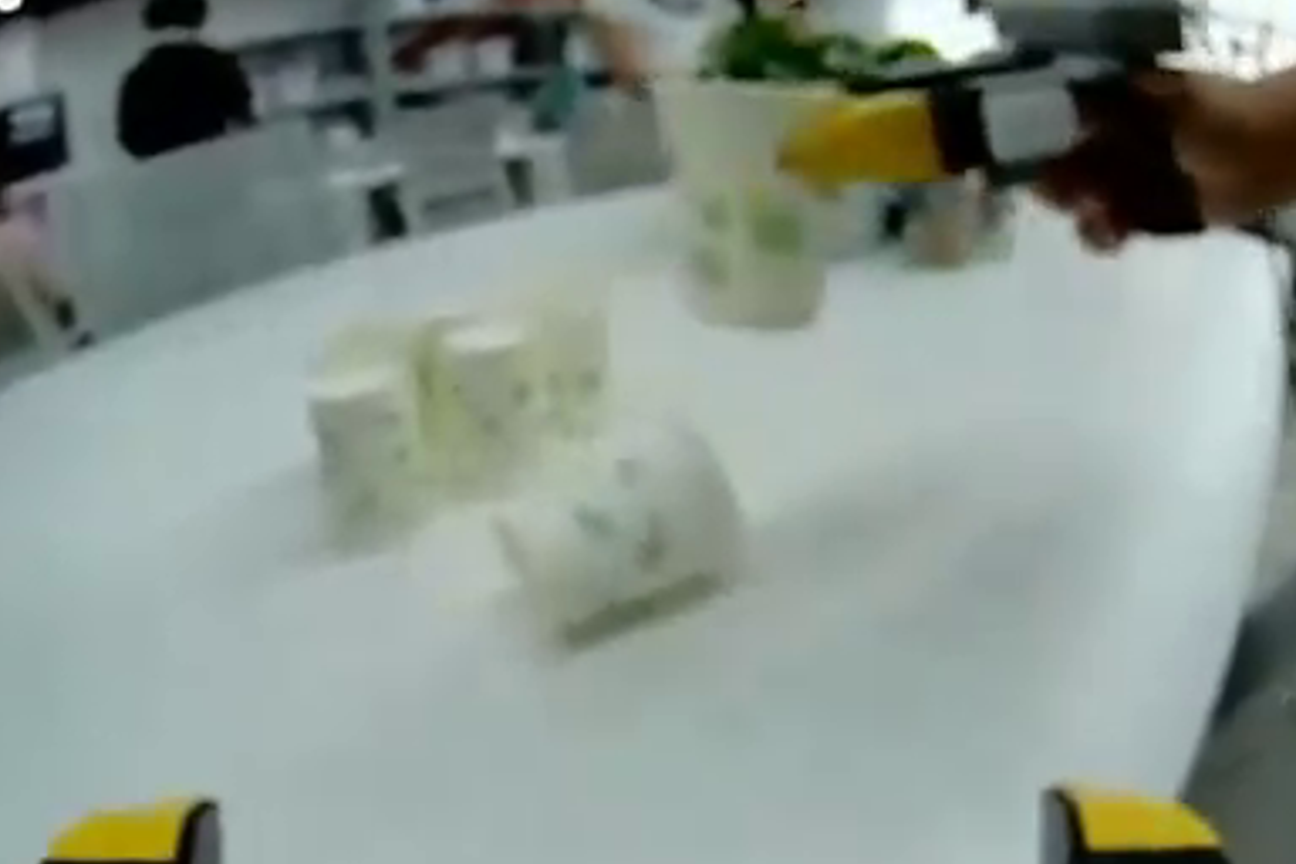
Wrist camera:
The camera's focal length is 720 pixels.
- The paper cup located at 626,528 is how far from the camera in mm? No need to be exact.
- 286mm.
- Give your best guess for how wide the paper cup located at 626,528 is. (in mm) No need to be exact.
- 67mm.
- How long is the paper cup located at 626,528 from one end to the other in mm? No need to be exact.
- 96mm.
